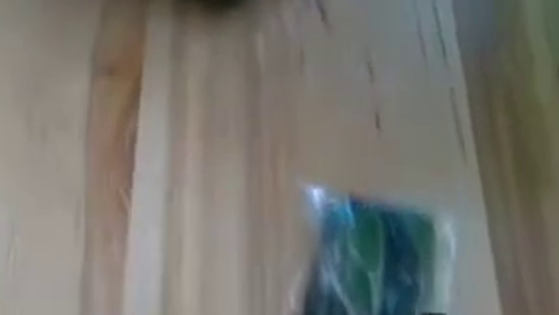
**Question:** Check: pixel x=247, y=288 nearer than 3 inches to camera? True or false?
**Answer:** false

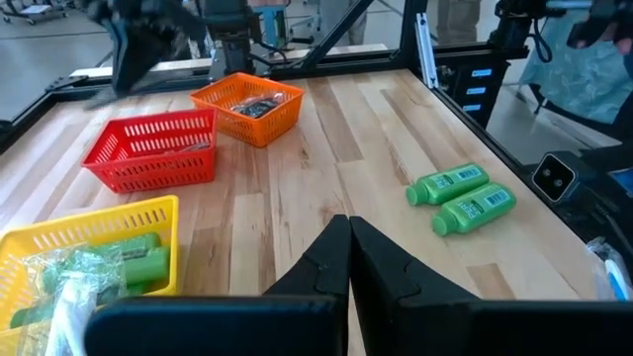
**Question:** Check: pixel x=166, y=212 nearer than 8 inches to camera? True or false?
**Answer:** false

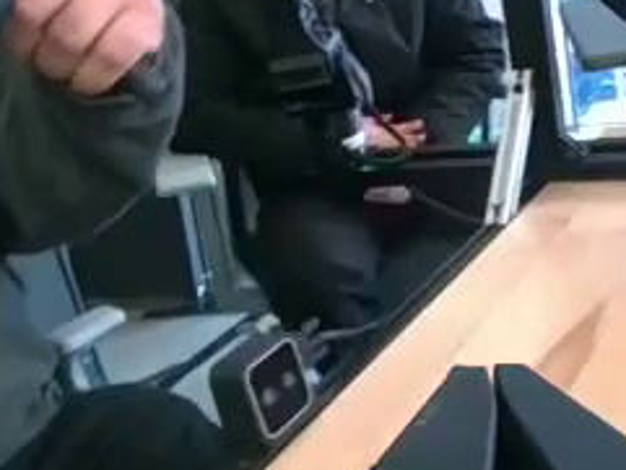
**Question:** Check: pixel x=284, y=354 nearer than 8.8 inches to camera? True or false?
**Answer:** false

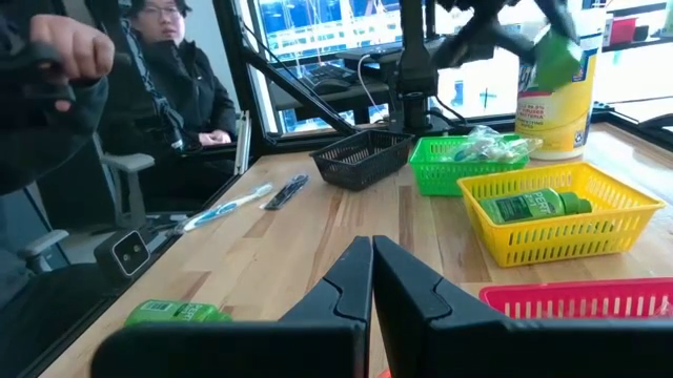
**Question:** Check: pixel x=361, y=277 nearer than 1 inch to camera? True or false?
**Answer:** false

